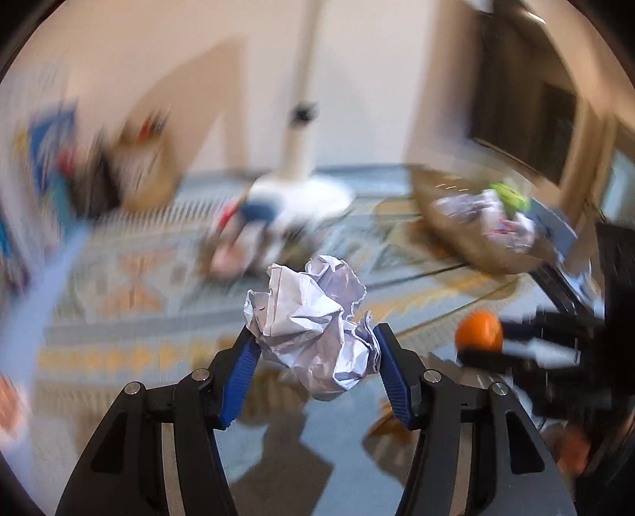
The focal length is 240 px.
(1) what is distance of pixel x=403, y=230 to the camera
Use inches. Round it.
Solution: About 13 inches.
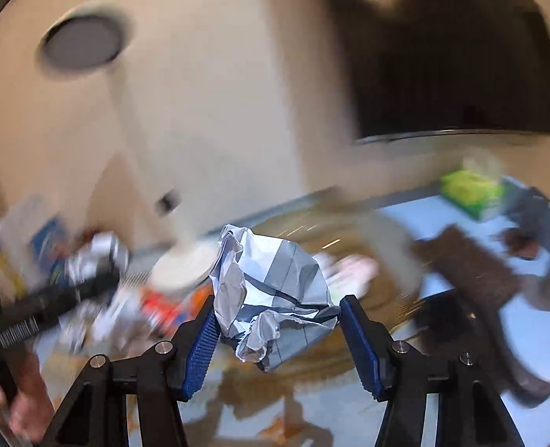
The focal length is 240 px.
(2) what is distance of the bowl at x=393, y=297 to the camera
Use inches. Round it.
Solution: About 11 inches.
